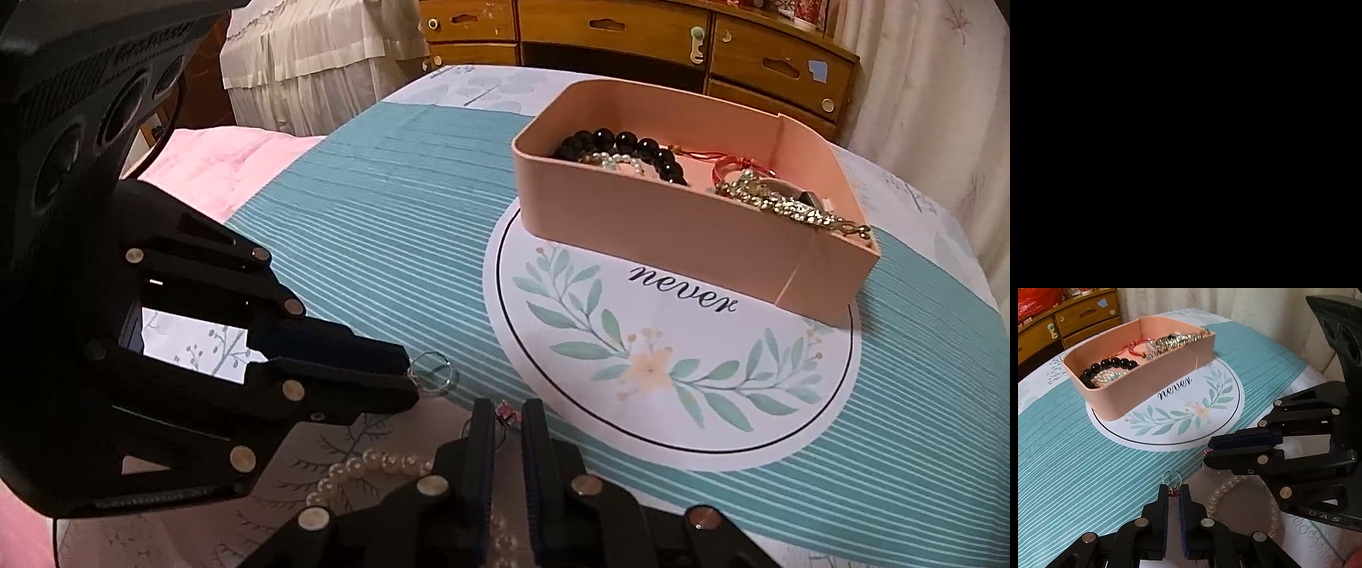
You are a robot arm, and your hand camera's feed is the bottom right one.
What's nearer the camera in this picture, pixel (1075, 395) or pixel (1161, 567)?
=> pixel (1161, 567)
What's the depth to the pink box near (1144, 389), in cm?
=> 17.5 centimetres
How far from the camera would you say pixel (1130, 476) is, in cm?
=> 13.4 centimetres
